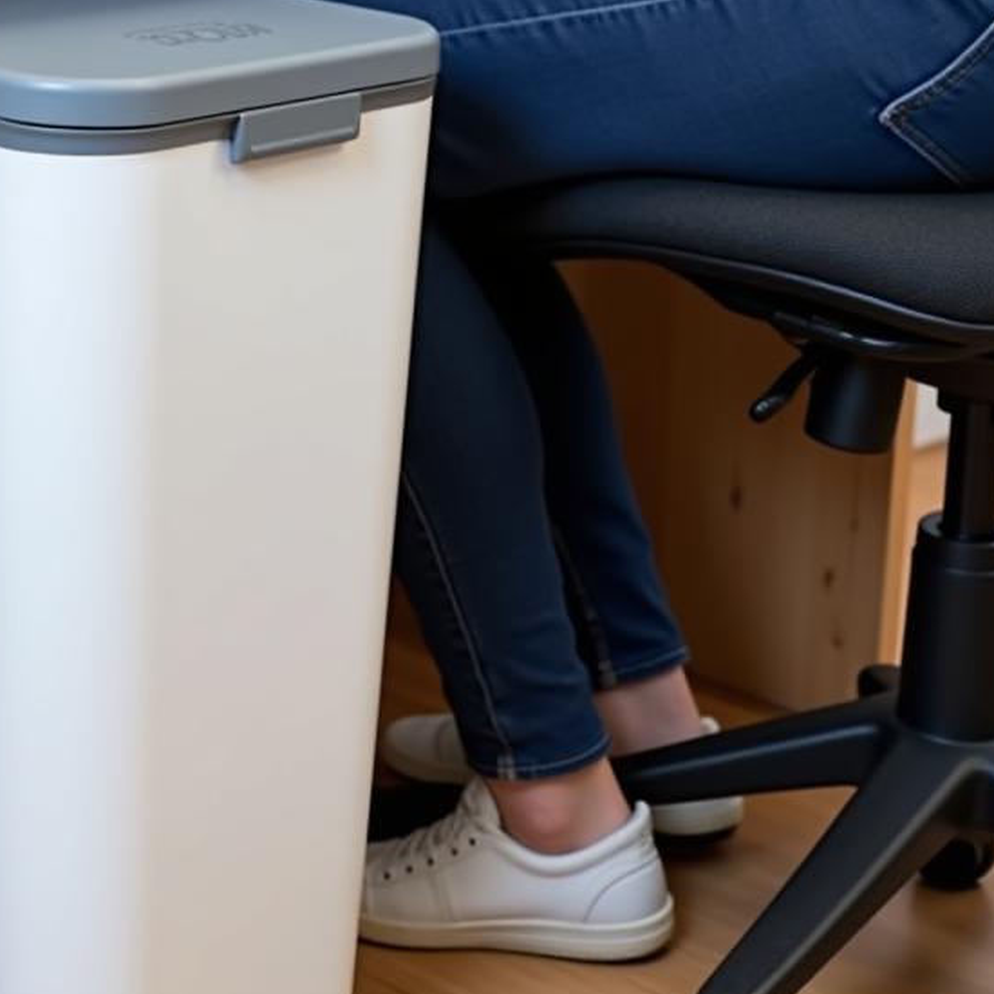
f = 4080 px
Depth estimate for the gray plastic lid @ (58, 37), please.
=> 2.17 m
Compute the depth of the white sneaker @ (449, 767) in camera coordinates.
=> 2.83 m
Depth of the surface at (212, 687) from the viewer?
=> 2.23 m
distance from camera to the surface at (472, 546)?
=> 2.45 m
The surface at (291, 67) is how far from the camera?
=> 2.15 m
